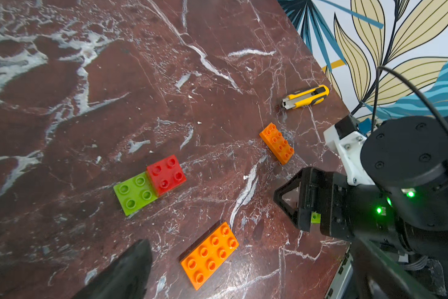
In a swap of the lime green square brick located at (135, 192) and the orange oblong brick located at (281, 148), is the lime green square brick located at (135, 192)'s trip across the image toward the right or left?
right
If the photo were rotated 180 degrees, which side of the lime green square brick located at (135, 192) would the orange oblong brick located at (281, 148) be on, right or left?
left
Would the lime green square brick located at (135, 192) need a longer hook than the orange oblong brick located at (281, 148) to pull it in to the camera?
no
